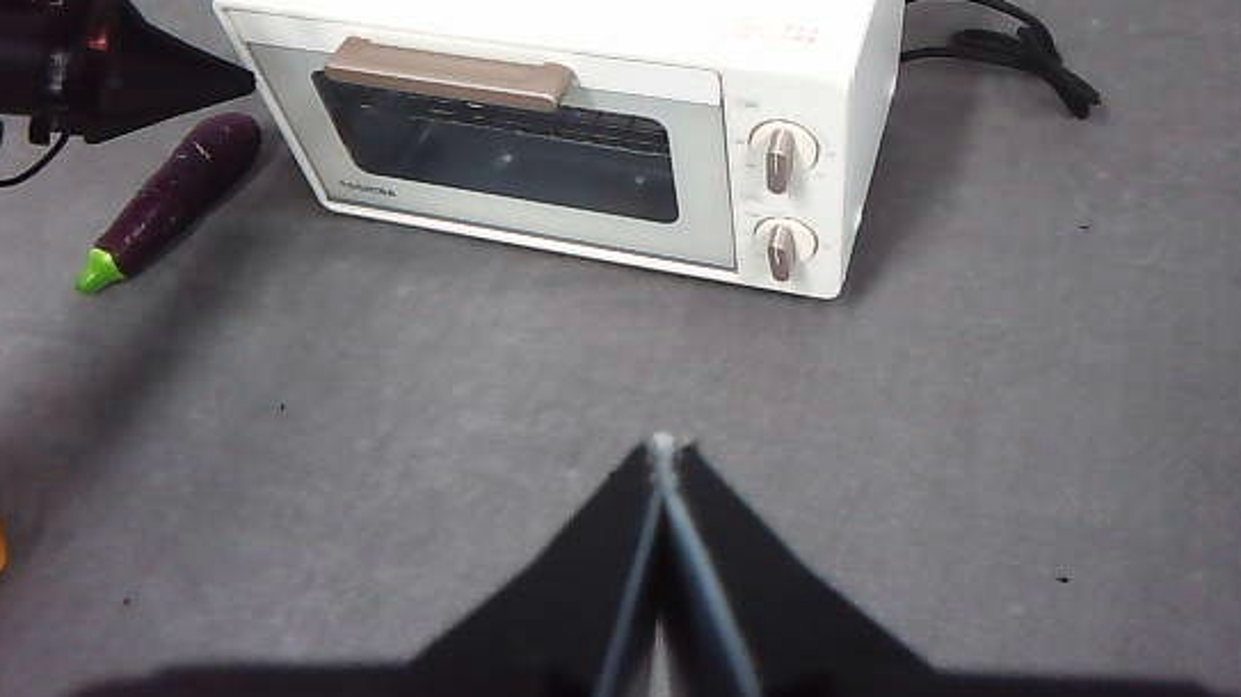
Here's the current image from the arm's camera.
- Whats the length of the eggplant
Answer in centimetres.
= 17.4
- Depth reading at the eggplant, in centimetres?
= 75.9
